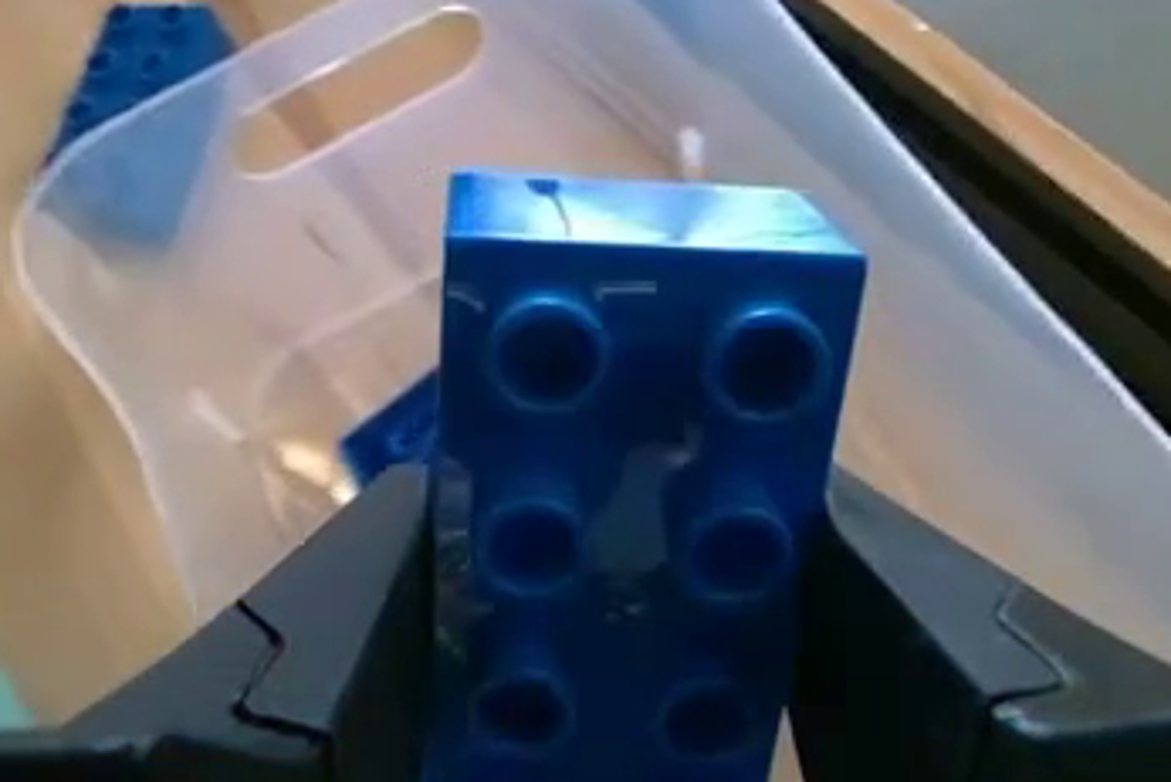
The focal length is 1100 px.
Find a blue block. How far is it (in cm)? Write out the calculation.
Pixel: (651, 299)
Edges: (439, 529), (804, 550)
Span in pixels = √((804 - 439)² + (550 - 529)²) = 366 px
Physical span ≈ 2.9 cm
Distance = focal length × physical span / span in pixels = 1100 × 2.9 / 366 = 8.7 cm
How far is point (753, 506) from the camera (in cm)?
8.8
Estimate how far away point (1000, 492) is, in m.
0.222
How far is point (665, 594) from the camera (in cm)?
8.9
